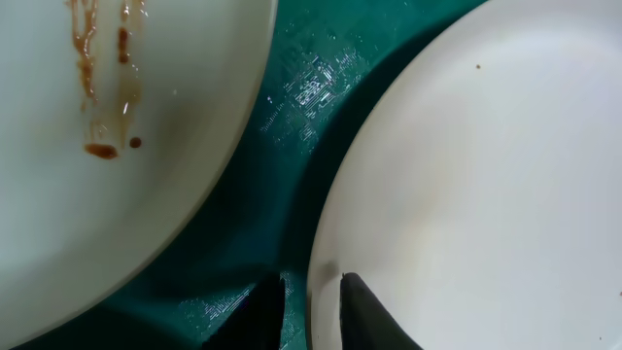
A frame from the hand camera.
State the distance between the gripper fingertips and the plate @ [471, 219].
0.062 m.

